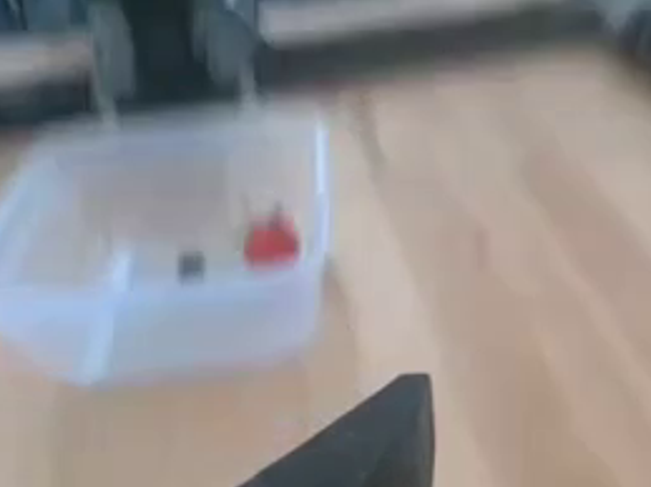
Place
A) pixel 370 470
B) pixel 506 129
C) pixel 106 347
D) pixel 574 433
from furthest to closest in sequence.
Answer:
1. pixel 506 129
2. pixel 106 347
3. pixel 574 433
4. pixel 370 470

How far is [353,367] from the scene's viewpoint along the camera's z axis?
15.95 inches

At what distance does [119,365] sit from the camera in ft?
1.356

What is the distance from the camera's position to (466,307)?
1.403 ft

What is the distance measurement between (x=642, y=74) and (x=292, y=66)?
0.291 meters

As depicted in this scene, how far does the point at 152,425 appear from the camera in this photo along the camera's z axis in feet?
1.292

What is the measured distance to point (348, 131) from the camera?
1.998 ft

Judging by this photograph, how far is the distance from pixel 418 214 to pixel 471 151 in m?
0.085

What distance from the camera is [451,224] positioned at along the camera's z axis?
49.4 cm

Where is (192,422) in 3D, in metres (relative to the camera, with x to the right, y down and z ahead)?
(-0.059, 0.083, 0.391)

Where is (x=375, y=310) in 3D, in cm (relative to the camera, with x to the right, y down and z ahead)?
(2.8, 3.6, 43.9)

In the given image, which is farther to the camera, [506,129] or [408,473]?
[506,129]

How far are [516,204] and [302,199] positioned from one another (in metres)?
0.132

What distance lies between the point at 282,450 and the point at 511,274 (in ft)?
0.532

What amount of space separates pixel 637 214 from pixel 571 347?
128mm

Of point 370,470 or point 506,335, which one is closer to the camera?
point 370,470

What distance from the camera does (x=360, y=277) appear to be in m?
0.464

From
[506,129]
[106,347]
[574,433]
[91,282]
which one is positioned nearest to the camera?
[574,433]

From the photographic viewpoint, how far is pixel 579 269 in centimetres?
43.9

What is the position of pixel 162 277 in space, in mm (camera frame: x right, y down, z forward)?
(-87, 20, 484)

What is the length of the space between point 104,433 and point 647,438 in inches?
9.67

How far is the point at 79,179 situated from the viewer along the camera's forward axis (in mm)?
509

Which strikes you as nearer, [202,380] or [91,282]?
[202,380]
